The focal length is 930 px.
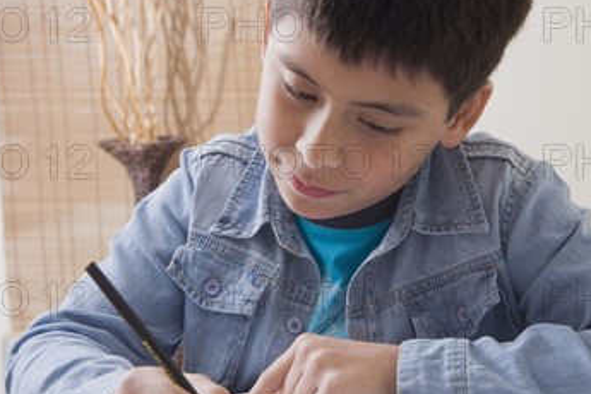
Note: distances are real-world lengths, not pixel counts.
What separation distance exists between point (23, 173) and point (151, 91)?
0.45 metres

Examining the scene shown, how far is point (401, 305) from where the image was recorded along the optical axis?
0.98 metres

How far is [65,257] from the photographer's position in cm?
260

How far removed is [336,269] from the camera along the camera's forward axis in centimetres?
102

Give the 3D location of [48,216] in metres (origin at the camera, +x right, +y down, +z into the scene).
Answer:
(-0.67, 0.05, 2.59)

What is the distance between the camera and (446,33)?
860 millimetres

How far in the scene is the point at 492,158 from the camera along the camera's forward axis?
3.39 ft

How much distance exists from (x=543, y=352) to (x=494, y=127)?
5.80 ft

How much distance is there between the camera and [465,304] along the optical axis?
98 cm

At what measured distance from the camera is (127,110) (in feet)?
7.83

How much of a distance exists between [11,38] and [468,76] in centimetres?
185

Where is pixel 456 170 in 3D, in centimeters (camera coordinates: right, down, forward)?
(18, -3, 102)

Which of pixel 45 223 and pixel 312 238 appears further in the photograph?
pixel 45 223

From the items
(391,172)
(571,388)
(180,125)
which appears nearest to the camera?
(571,388)

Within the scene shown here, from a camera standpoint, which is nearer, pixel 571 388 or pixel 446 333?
pixel 571 388

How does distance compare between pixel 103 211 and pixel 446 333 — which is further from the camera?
pixel 103 211

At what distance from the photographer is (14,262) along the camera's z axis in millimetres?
2607

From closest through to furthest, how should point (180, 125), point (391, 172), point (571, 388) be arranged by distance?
point (571, 388), point (391, 172), point (180, 125)

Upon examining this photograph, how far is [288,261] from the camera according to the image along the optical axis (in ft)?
3.28

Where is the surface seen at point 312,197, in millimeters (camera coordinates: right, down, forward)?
(17, 1, 918)

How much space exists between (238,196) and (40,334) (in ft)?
0.83

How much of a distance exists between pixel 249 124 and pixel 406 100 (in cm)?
167

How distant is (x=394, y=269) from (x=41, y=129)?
5.81ft
